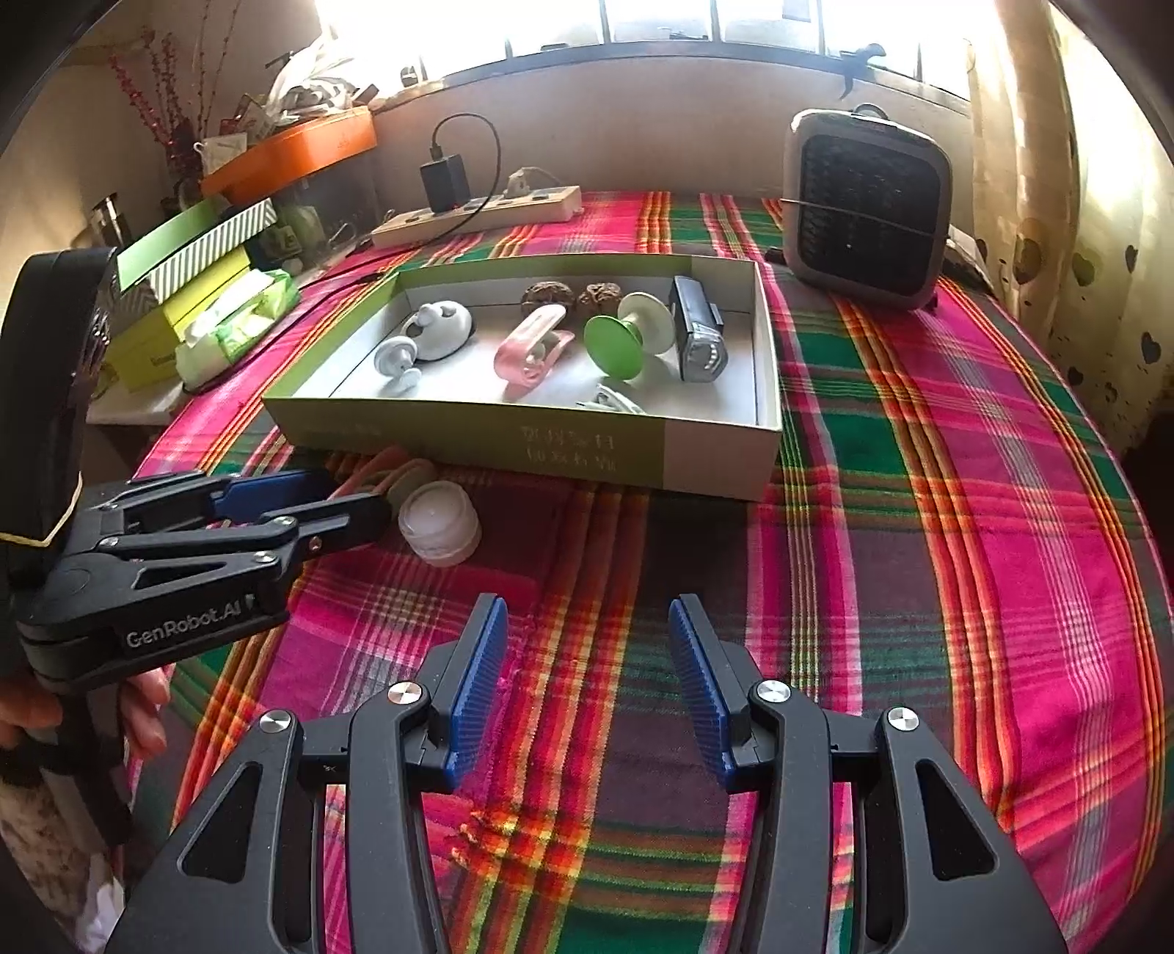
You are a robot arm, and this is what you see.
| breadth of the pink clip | 0.026m |
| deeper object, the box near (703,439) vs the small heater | the small heater |
